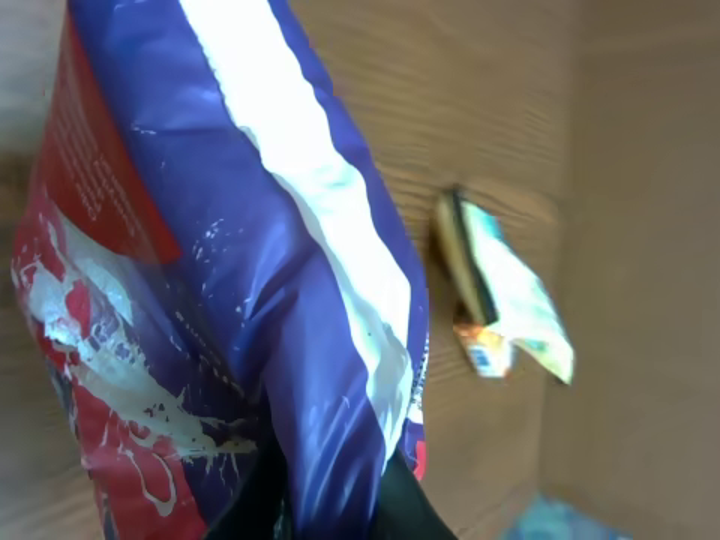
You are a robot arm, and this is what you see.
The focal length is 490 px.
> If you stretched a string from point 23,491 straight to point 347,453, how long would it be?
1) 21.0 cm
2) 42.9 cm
1)
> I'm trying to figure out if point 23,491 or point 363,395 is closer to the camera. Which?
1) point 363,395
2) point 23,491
1)
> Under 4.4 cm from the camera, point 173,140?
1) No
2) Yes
1)
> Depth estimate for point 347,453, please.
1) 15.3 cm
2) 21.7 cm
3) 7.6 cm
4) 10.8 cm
3)
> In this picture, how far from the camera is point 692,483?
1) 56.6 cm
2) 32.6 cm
1)
